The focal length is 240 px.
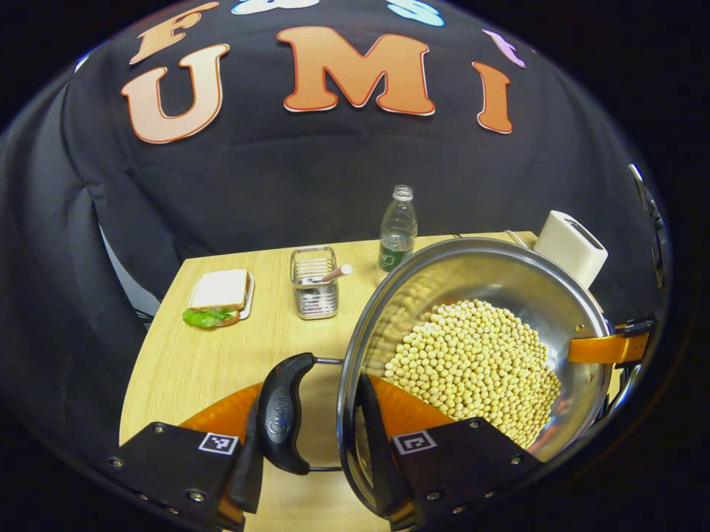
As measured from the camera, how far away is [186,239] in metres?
0.583

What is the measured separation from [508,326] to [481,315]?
3.9 centimetres

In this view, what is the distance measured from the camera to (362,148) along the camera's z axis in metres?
0.497

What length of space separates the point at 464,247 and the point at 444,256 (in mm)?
25

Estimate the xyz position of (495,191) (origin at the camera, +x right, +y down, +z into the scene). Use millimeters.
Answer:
(459, -266, 627)

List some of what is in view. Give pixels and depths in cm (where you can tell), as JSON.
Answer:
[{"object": "wire basket", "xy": [315, 292]}, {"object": "steel pot", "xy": [504, 273], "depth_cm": 21.7}, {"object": "wooden table", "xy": [192, 363]}, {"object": "plate", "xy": [249, 295]}]

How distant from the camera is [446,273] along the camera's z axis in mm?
208

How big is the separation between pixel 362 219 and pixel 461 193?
31.6 centimetres

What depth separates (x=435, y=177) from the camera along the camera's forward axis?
576 mm

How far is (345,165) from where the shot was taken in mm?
523

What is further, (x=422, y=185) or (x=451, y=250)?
(x=422, y=185)

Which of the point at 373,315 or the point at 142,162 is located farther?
the point at 142,162

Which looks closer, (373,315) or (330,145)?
(373,315)

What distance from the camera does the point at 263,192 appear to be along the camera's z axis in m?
0.536

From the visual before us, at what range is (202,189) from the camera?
490 millimetres

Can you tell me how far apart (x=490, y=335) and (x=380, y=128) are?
0.512m

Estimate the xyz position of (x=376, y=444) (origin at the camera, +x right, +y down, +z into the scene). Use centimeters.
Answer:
(1.3, 7.8, 6.7)

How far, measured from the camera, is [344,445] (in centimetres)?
8.3
